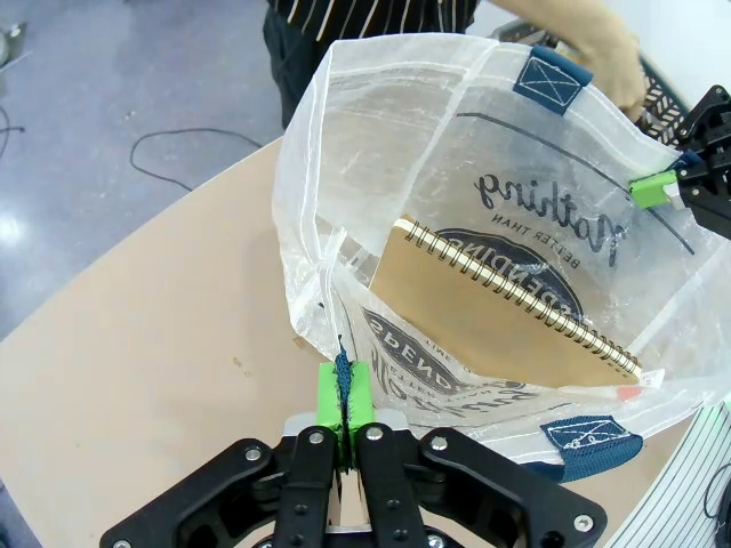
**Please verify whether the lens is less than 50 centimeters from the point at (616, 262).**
Yes.

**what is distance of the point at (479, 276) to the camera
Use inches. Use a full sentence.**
From where the picture was taken, the point at (479, 276) is about 9.4 inches away.

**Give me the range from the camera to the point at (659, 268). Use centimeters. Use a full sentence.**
The z-distance from the camera to the point at (659, 268) is 27.0 centimeters.

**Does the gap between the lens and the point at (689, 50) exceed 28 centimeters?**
Yes.

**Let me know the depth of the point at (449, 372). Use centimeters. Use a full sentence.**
The camera is separated from the point at (449, 372) by 29.9 centimeters.

